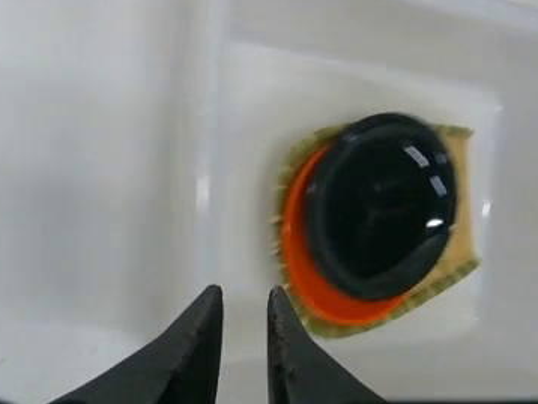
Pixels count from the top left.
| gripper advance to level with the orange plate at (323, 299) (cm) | 16.3 |
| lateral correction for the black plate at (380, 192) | right |
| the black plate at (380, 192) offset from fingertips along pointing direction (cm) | 23.8 |
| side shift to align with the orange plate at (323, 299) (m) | 0.049 to the right |
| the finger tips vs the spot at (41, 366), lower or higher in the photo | higher |
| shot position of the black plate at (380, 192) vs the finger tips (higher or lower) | higher |
